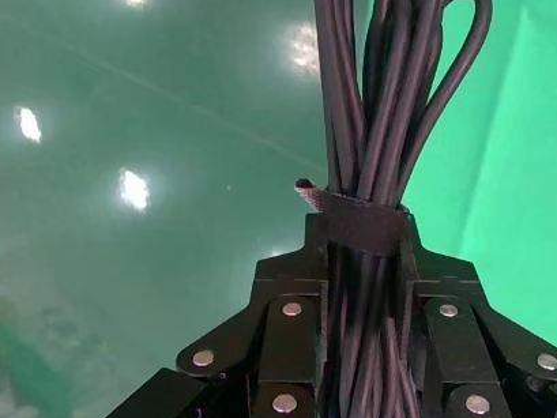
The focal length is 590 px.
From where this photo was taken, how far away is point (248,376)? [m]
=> Maybe 0.113 meters.
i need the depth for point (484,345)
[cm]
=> 10.7 centimeters from the camera.
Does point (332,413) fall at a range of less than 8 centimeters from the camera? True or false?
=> false
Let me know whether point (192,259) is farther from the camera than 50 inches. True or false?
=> false
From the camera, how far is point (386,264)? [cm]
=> 14.8 centimeters, roughly.
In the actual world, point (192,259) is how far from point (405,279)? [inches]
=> About 22.9 inches.
